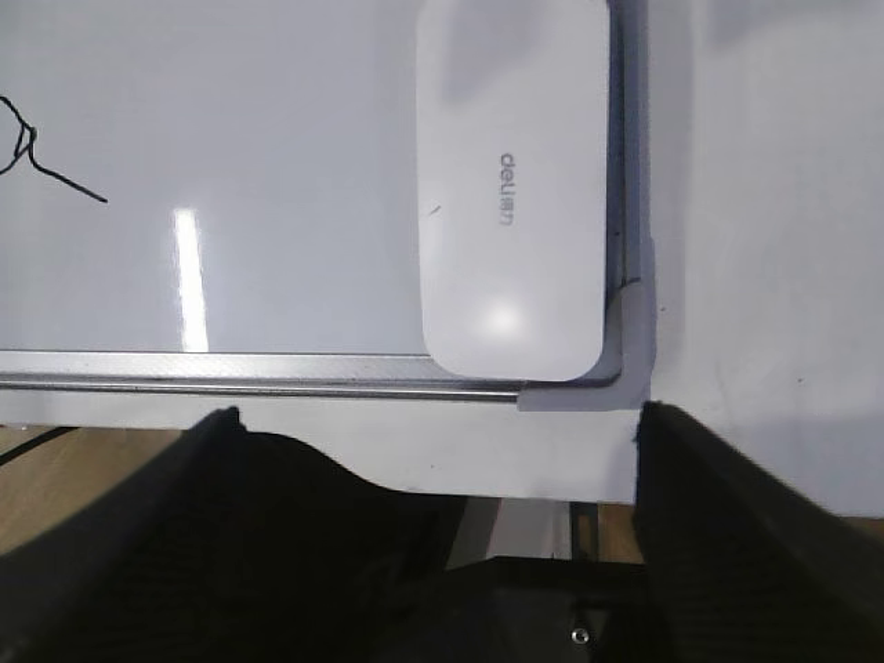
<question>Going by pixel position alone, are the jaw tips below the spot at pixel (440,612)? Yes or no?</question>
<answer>No</answer>
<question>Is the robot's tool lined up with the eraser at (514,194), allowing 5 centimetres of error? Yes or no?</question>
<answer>Yes</answer>
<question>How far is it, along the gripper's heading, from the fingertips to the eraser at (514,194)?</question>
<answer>0.110 metres</answer>
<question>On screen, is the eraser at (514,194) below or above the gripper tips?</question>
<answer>Above</answer>
